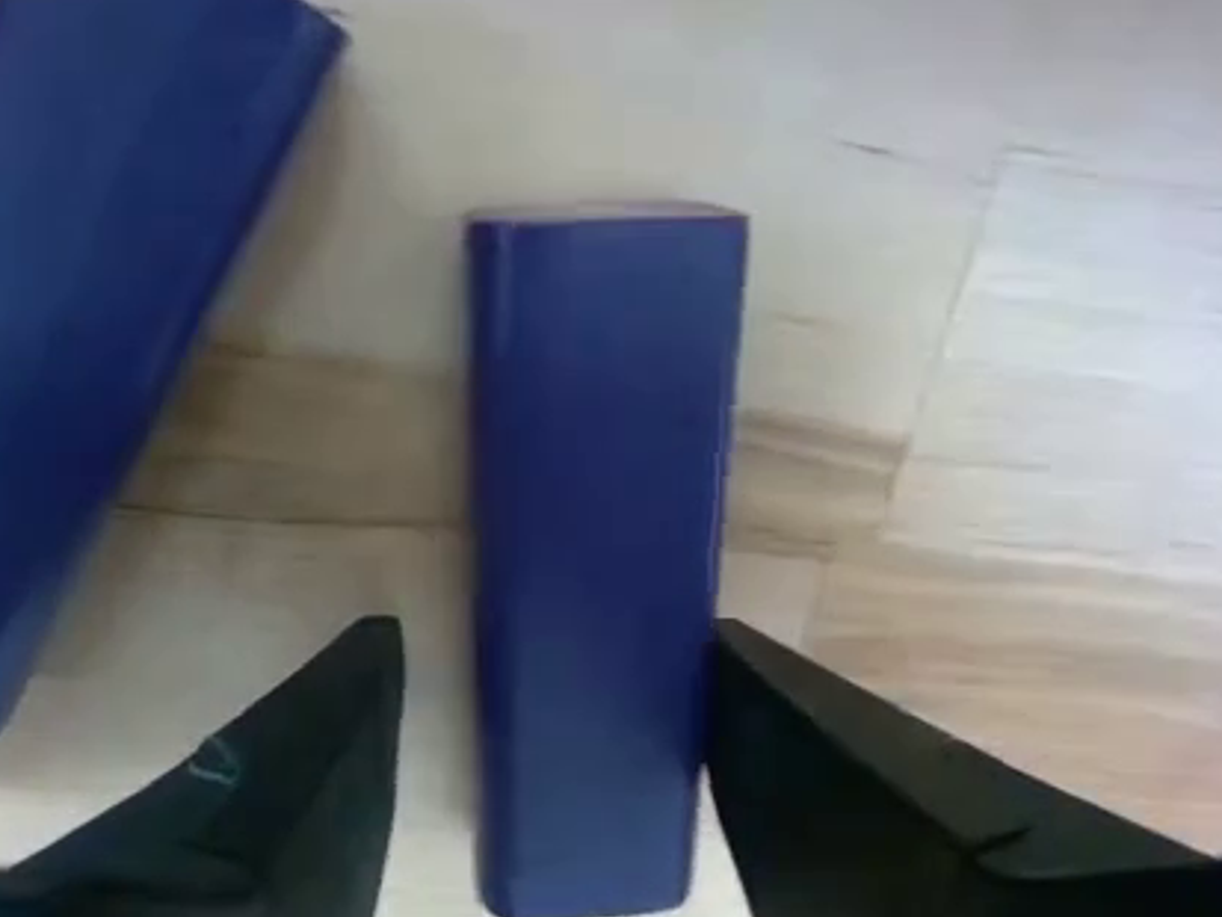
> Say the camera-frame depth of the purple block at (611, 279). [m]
Estimated at 0.082 meters.
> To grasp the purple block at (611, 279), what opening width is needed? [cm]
My estimate is 2.3 centimeters.
